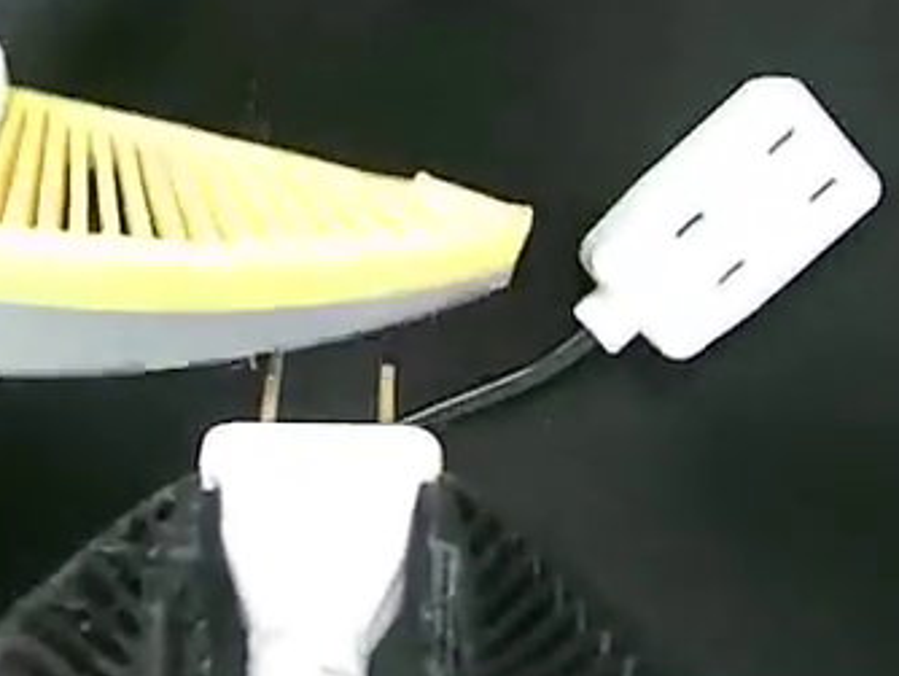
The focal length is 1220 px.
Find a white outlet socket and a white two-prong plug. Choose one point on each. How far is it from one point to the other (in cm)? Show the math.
White outlet socket: at (736, 214), depth ≈ 22.3 cm
White two-prong plug: at (316, 502), depth ≈ 13.2 cm
Offset across the image ≈ 8.3 cm
Depth offset = 22.3 − 13.2 = 9.1 cm
Total distance = √(offset across the image² + depth offset²) = √(8.3² + 9.1²) = 12.3 cm
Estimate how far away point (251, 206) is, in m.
0.139
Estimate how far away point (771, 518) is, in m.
0.256
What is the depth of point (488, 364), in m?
0.248
